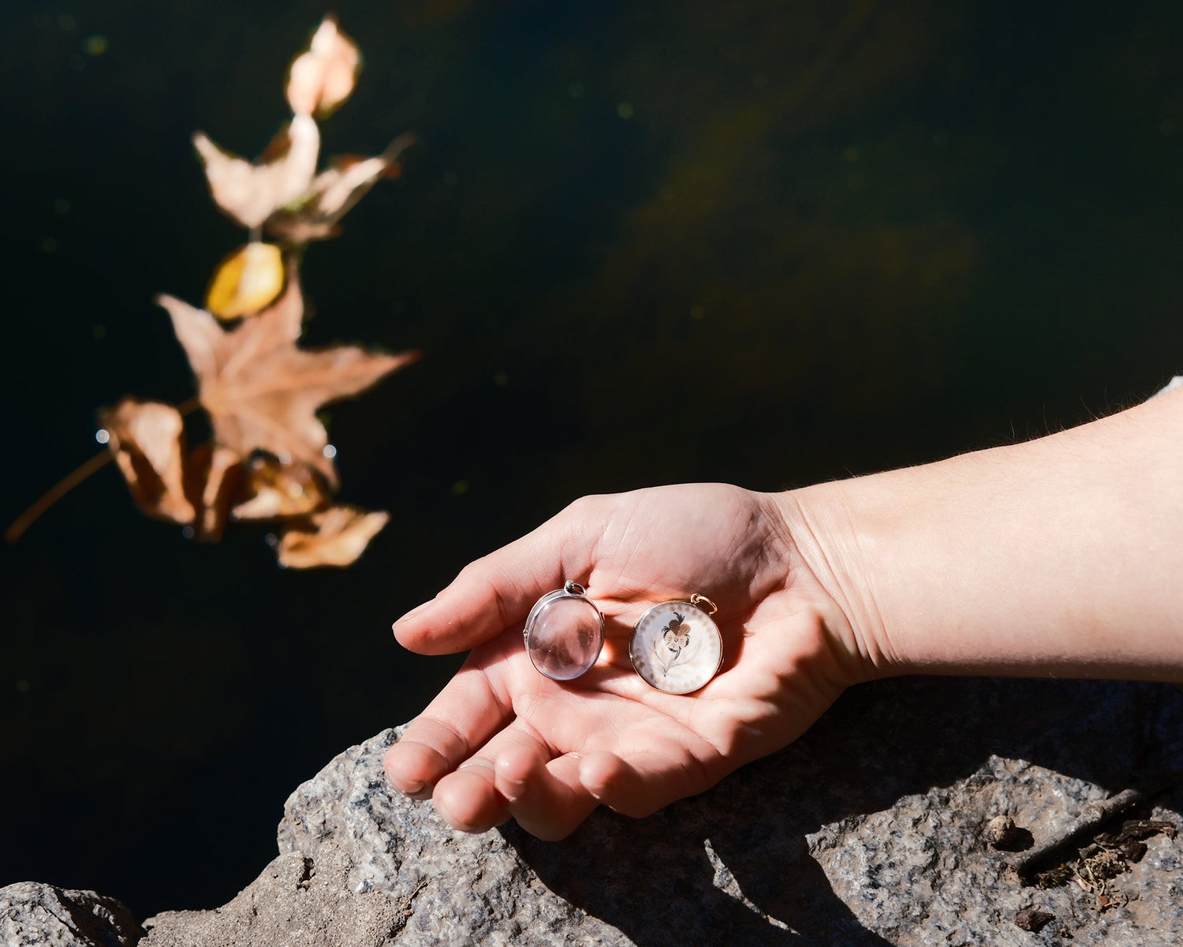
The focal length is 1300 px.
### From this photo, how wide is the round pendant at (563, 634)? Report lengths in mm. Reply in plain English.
For the round pendant at (563, 634), the width is 23 millimetres.

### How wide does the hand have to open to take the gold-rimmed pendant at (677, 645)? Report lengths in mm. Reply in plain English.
The real width of the gold-rimmed pendant at (677, 645) is roughly 27 millimetres.

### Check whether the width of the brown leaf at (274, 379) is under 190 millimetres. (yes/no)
Yes.

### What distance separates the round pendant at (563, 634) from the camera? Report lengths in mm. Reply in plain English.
The camera is separated from the round pendant at (563, 634) by 370 millimetres.

